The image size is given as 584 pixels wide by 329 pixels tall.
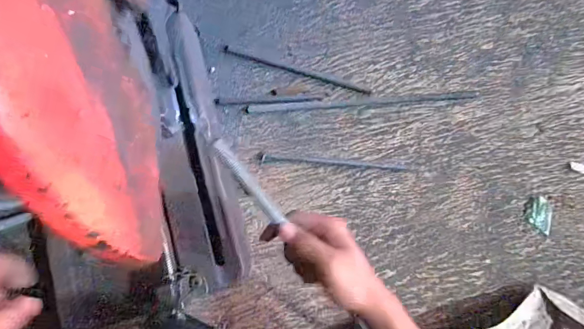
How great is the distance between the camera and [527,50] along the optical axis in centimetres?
62.4

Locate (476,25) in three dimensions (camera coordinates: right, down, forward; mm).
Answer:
(338, -256, 636)

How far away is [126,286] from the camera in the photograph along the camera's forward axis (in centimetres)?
55.1

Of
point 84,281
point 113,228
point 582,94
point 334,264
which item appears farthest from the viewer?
point 582,94

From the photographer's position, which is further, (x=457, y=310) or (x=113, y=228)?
(x=457, y=310)

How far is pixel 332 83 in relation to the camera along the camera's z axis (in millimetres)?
608

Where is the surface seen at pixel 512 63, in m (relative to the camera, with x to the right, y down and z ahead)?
(0.392, -0.181, 0.619)

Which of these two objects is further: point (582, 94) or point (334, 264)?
point (582, 94)

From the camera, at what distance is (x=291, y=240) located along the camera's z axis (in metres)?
0.326

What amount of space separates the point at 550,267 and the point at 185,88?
65.1cm

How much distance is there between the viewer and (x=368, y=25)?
625 millimetres

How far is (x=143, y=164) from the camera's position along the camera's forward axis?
9.74 inches

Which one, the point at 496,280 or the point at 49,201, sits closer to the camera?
the point at 49,201

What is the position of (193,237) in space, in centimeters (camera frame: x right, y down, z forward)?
(-13.8, 10.2, 50.6)

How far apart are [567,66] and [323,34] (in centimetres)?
43.9

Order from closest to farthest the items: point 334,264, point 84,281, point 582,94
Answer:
point 334,264 → point 84,281 → point 582,94

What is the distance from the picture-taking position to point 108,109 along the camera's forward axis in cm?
21.5

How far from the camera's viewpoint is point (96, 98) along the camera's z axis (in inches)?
7.98

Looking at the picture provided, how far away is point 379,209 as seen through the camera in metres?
0.593

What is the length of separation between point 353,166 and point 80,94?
467mm

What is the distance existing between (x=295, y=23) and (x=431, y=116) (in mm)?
288

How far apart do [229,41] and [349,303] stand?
47.2cm

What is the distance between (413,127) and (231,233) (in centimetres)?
35.1
